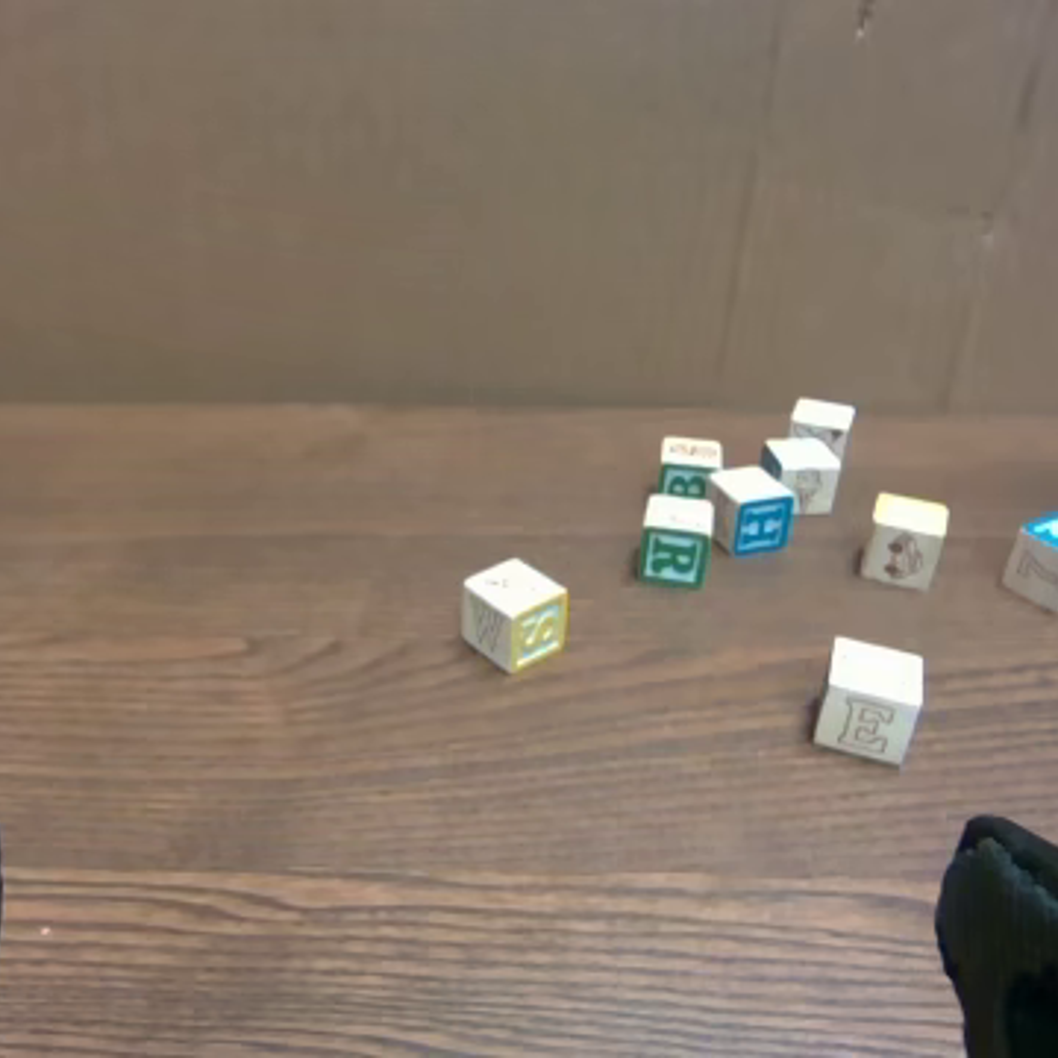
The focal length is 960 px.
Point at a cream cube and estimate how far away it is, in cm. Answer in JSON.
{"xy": [903, 553], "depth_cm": 43.2}
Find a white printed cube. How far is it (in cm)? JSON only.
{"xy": [877, 674], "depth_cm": 33.6}
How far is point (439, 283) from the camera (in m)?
0.608
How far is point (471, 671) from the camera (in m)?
0.388
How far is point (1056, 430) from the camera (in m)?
0.587
